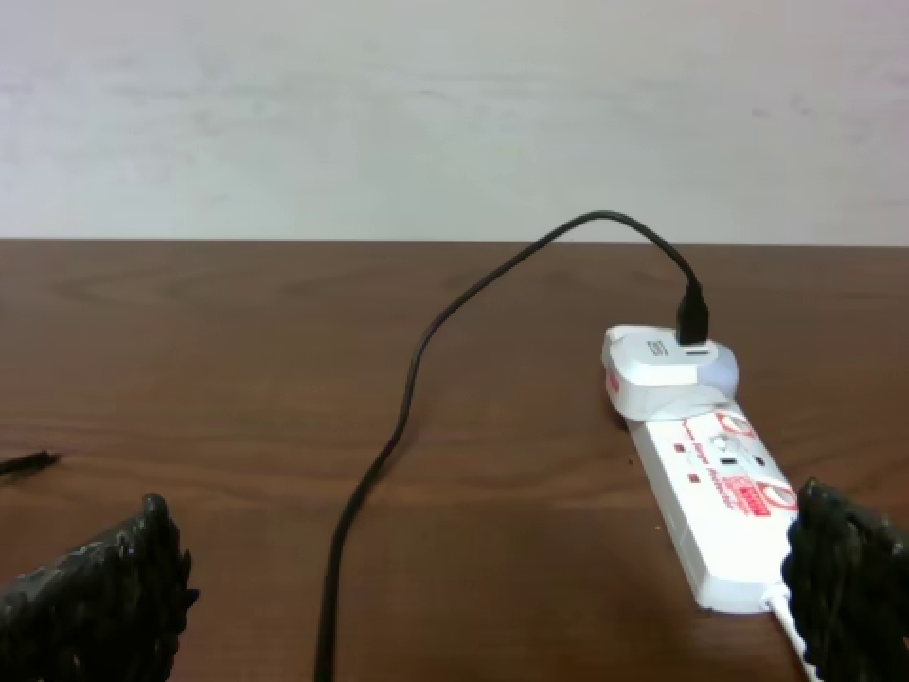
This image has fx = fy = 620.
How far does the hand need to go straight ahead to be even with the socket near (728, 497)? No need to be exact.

Looks like 166 mm.

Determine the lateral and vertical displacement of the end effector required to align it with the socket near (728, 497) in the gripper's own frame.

Move 122 mm right and 121 mm down.

